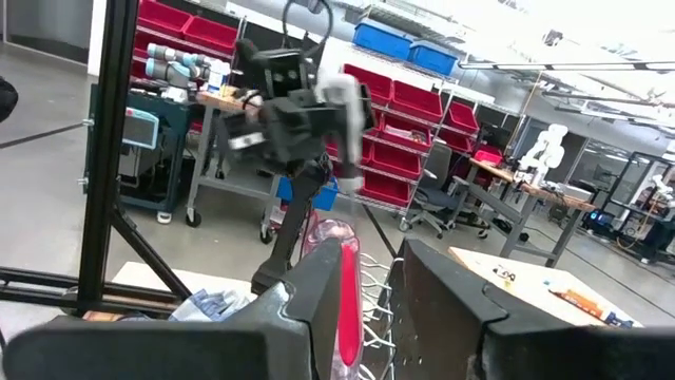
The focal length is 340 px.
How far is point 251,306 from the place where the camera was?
62mm

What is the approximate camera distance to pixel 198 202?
9.787 ft

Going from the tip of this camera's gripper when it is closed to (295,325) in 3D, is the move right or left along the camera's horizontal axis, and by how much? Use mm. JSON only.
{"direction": "left", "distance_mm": 18}

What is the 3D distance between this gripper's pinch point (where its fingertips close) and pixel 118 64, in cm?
63.1

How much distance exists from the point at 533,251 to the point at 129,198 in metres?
3.594

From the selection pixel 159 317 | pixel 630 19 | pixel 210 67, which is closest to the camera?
pixel 159 317

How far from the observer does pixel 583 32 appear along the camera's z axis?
406.2 centimetres

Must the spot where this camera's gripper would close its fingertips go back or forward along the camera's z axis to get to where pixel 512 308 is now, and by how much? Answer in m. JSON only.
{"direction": "back", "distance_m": 0.047}

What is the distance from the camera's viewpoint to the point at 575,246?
16.569ft

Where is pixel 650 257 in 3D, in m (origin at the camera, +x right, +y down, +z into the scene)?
(4.902, 1.028, 5.305)

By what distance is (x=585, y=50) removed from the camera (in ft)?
13.969

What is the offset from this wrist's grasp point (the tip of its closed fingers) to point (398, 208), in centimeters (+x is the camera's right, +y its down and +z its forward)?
(63.4, 16.4, 362.3)

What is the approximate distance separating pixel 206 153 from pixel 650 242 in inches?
262.96

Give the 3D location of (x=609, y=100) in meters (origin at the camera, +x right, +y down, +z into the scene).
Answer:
(4.150, -1.398, 5.173)

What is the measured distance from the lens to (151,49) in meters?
2.262

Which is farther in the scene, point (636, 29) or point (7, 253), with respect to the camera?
point (636, 29)

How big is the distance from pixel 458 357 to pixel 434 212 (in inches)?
168.33

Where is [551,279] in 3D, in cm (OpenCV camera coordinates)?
(96.6, 39.8, 153.7)

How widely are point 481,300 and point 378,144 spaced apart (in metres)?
3.602

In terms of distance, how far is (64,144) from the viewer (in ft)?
10.866

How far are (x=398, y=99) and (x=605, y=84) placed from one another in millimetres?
3743

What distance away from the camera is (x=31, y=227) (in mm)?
2030

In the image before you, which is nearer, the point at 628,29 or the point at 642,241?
the point at 628,29

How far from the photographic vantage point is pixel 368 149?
3624 mm

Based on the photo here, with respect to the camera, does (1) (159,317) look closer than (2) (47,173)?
Yes

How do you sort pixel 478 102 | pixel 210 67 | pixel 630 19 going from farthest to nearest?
pixel 478 102, pixel 630 19, pixel 210 67

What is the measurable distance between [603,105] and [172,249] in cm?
628.7
